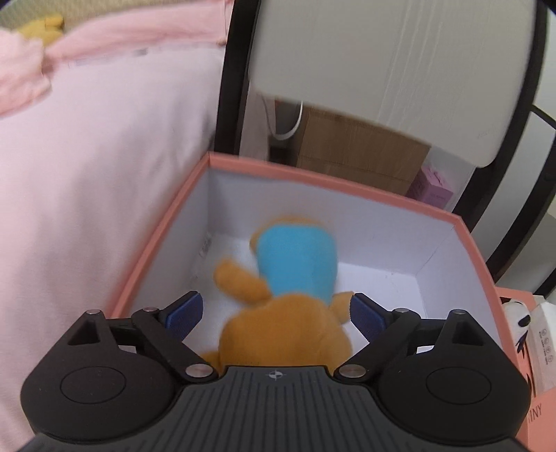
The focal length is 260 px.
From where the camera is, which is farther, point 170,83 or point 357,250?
point 357,250

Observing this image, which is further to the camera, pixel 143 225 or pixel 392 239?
pixel 392 239

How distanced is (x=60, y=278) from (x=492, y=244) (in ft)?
3.267

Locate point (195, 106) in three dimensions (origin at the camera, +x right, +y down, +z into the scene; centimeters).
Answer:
(-8.4, -13.2, 23.9)

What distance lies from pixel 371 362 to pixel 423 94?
0.259 metres

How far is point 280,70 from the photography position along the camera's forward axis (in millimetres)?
211

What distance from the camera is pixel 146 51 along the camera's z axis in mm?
407

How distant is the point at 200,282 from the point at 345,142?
622 mm

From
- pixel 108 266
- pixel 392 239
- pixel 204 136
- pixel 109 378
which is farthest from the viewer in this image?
pixel 392 239

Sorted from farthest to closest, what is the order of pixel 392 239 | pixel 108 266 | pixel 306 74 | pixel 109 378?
pixel 392 239 → pixel 306 74 → pixel 108 266 → pixel 109 378

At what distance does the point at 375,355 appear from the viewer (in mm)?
68

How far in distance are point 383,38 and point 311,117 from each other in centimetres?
50.4

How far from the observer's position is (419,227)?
11.03 inches

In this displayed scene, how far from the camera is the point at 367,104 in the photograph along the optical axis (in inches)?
8.82

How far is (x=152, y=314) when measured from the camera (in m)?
0.096

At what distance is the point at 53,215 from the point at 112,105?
0.142m

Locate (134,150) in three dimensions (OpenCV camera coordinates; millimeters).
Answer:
(-102, -60, 162)

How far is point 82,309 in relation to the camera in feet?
0.325

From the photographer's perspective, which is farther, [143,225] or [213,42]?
[213,42]

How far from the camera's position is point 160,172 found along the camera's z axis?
0.585 ft

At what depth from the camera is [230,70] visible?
0.681 feet

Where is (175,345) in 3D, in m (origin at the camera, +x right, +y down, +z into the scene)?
(-0.031, 0.035, 0.072)

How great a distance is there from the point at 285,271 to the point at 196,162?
128 mm
